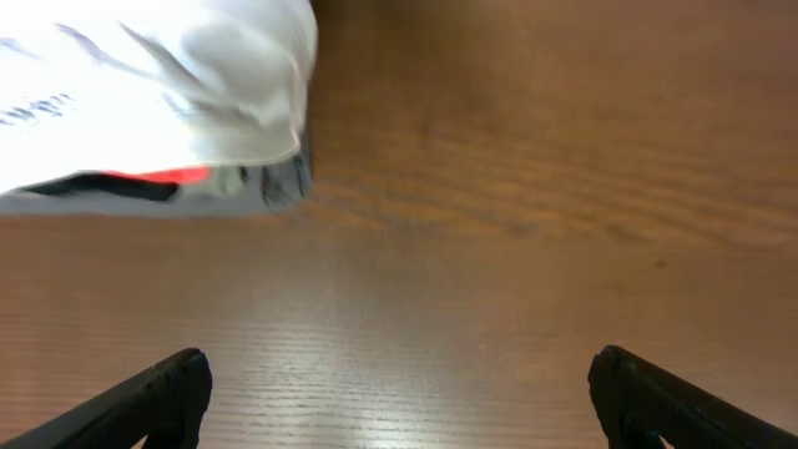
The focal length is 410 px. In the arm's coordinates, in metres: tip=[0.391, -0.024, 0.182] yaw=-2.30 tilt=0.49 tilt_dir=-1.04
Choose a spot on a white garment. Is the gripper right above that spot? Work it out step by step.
White garment: pixel (181, 72)
Where the gripper would land: (357, 274)
Offset right in the picture ≈ -0.075 m
Offset up in the picture ≈ 0.093 m
Picture right, in the arm's axes = (cos(yaw), sin(yaw)) = (cos(-2.30), sin(-2.30)) = (-0.666, -0.746)
Picture up, in the arm's axes = (-sin(yaw), cos(yaw)) = (0.746, -0.666)
Move = offset right · picture right + offset up · picture up = -0.075 · (-0.666, -0.746) + 0.093 · (0.746, -0.666) = (0.119, -0.006) m
Target = tip + move = (0.391, -0.024) + (0.119, -0.006) = (0.510, -0.030) m
Distance to move = √(0.119² + (-0.006)²) = 0.119 m
Lined up (within 0.02 m)? 0.119 ≥ 0.02, so no
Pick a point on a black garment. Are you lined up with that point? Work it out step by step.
Black garment: pixel (126, 187)
Where the gripper would land: (357, 274)
Offset right in the picture ≈ -0.119 m
Offset up in the picture ≈ 0.052 m
Picture right, in the arm's axes = (cos(yaw), sin(yaw)) = (cos(-2.30), sin(-2.30)) = (-0.666, -0.746)
Picture up, in the arm's axes = (-sin(yaw), cos(yaw)) = (0.746, -0.666)
Move = offset right · picture right + offset up · picture up = -0.119 · (-0.666, -0.746) + 0.052 · (0.746, -0.666) = (0.118, 0.054) m
Target = tip + move = (0.391, -0.024) + (0.118, 0.054) = (0.509, 0.030) m
Distance to move = √(0.118² + 0.054²) = 0.130 m
Lined up (within 0.02 m)? 0.130 ≥ 0.02, so no
